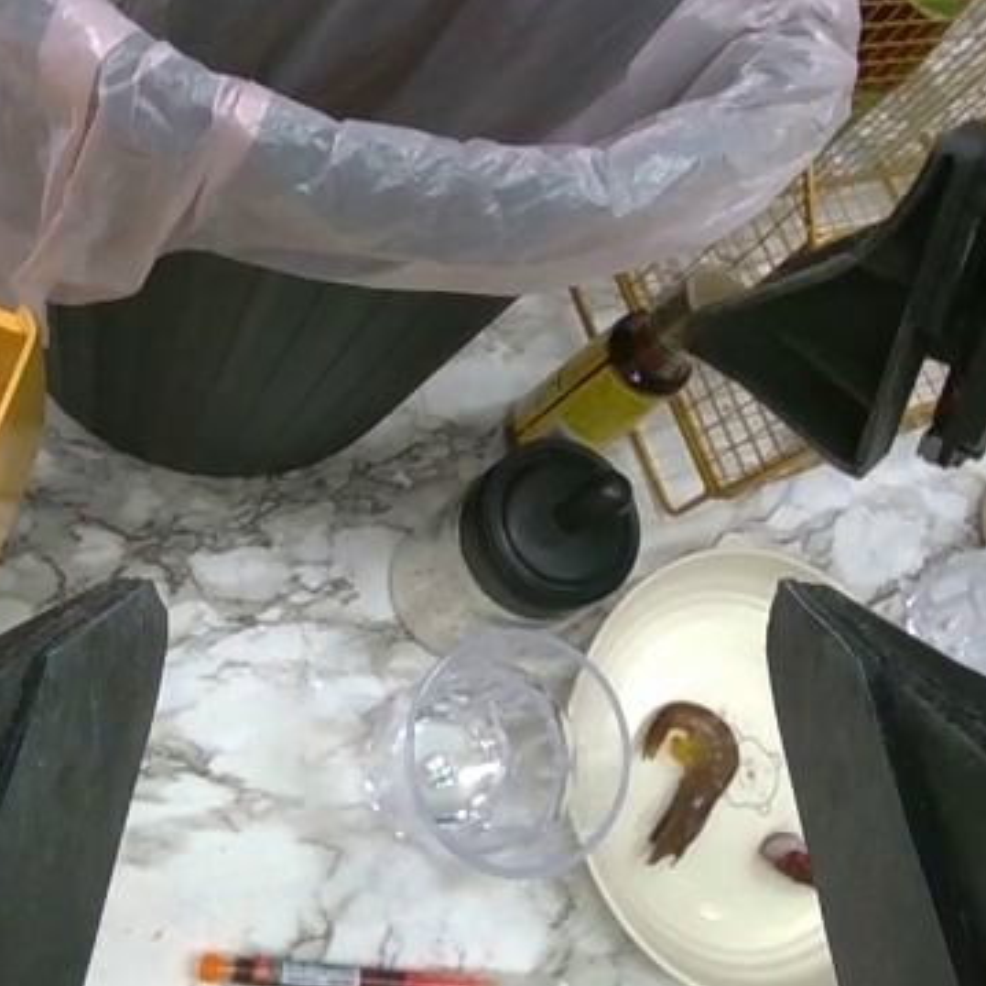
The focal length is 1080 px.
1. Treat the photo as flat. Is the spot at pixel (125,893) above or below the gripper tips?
below
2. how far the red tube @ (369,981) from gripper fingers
around 31.2 cm
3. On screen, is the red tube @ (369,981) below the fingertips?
yes
